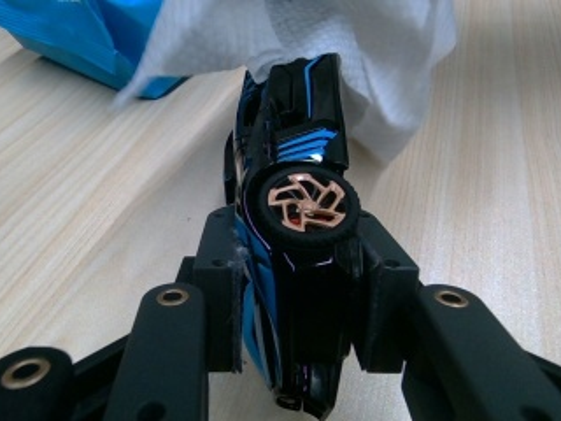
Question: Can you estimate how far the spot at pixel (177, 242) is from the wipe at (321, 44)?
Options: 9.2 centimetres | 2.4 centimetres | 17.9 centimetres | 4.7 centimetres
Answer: 9.2 centimetres

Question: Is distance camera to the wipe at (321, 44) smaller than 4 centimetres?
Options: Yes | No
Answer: No

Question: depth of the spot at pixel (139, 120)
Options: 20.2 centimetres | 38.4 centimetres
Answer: 20.2 centimetres

